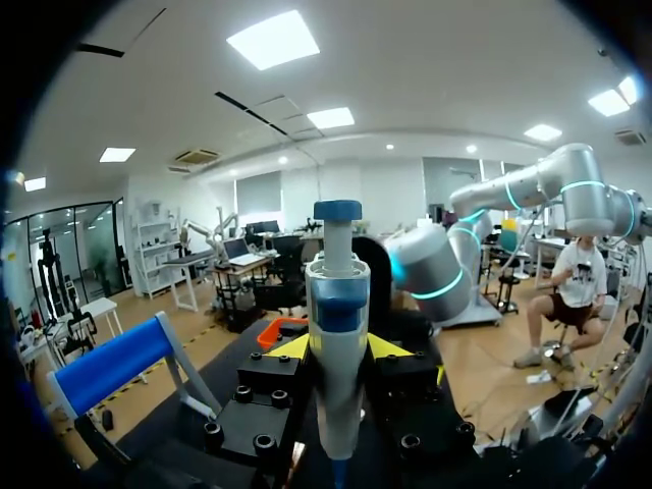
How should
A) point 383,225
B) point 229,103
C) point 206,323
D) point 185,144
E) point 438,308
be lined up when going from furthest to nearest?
point 383,225, point 185,144, point 206,323, point 229,103, point 438,308

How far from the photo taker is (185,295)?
3.216 meters

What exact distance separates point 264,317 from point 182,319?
123.9cm

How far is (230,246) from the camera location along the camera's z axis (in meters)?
2.240

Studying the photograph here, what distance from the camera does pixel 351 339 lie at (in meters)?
0.087

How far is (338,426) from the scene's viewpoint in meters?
0.097

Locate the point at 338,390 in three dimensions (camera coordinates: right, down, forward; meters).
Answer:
(0.001, 0.068, 0.093)

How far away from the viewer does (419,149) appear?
4.012 metres

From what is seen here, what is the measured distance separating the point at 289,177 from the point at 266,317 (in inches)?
163.47

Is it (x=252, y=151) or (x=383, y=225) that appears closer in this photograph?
(x=252, y=151)

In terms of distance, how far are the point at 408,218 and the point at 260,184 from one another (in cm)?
415.6

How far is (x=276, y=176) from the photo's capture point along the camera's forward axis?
5.581 metres

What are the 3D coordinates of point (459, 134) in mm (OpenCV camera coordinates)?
(2187, -2127, 2942)

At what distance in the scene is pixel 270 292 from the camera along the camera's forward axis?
5.817 feet

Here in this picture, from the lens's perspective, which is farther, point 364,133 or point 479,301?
point 364,133

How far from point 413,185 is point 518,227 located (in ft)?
8.931

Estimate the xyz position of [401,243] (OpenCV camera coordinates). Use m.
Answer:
(0.102, -0.017, 0.326)

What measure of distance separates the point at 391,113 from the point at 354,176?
97.92 inches

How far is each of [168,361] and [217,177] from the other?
5930 mm

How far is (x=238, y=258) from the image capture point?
2290 mm

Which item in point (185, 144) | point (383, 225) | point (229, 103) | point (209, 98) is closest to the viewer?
point (209, 98)

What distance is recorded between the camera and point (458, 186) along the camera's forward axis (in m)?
4.649

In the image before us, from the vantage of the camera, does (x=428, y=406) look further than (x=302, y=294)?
No
